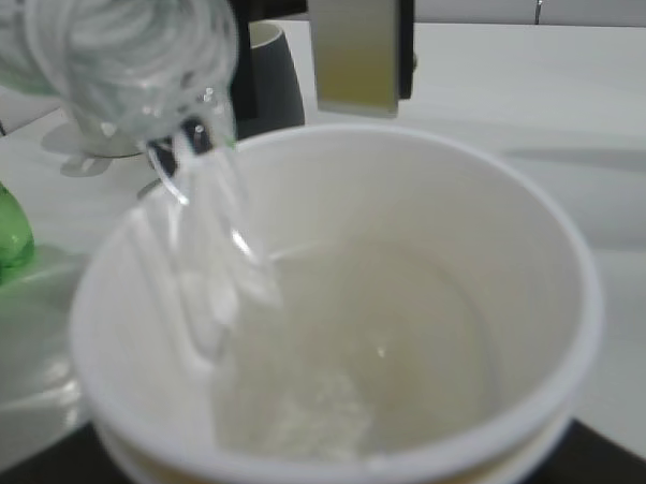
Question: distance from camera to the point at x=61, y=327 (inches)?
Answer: about 9.9 inches

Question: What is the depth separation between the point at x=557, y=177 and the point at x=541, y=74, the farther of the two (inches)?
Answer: about 5.3 inches

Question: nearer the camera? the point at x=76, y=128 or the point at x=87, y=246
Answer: the point at x=87, y=246

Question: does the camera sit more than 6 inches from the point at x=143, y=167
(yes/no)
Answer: yes

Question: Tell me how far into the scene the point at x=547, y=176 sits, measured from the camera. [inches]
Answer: about 12.8 inches

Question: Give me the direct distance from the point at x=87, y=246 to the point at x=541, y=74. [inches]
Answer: about 15.2 inches

